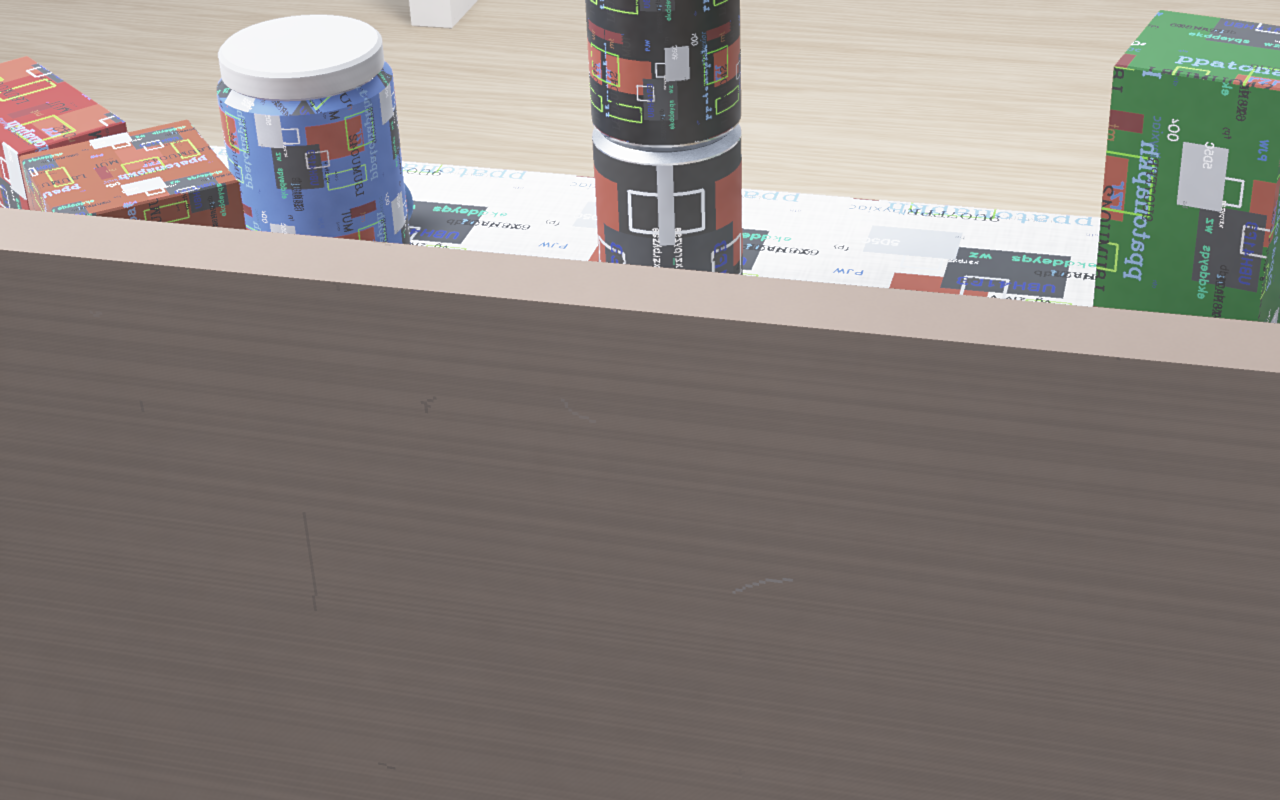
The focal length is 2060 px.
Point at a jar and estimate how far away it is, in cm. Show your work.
Pixel: (314, 129)
Endpoints: (225, 143), (397, 125)
Span in pixels = sqrt((397 - 225)**2 + (143 - 125)**2) = 173 px
Physical span ~ 8.5 cm
Depth = focal length * physical span / span in pixels = 2060 * 8.5 / 173 = 101.2 cm
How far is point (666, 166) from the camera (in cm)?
98.8
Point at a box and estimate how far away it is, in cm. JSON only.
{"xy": [1193, 172], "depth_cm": 88.1}
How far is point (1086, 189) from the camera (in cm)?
323.9
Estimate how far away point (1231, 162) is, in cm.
87.1
